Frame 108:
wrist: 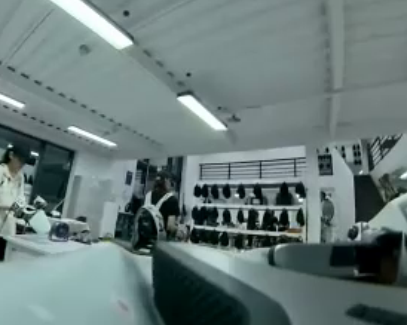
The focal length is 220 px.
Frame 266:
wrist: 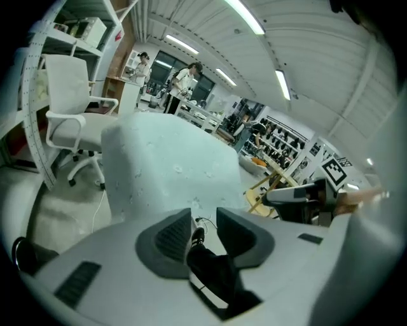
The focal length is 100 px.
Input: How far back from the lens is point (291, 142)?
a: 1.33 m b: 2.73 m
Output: b
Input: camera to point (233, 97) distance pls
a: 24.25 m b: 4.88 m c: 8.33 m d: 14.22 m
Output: b
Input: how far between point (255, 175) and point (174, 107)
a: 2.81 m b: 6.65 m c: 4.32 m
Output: a
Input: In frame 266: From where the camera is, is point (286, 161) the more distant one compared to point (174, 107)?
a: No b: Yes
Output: b
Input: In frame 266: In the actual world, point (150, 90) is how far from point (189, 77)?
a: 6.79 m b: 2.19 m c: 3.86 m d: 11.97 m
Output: c
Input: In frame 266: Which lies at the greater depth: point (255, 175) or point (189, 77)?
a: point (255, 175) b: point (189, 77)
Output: a
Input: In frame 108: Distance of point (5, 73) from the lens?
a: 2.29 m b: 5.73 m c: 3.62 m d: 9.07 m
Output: a
